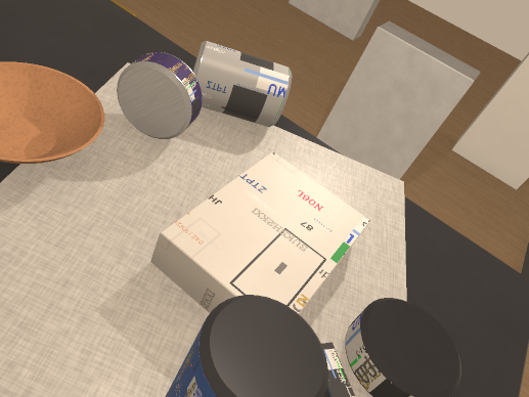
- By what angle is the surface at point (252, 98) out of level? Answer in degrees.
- 76°
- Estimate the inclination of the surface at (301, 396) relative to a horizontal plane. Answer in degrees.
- 0°
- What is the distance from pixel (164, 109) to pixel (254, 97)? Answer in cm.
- 11.4 cm
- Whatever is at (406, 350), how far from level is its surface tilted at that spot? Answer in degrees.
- 0°
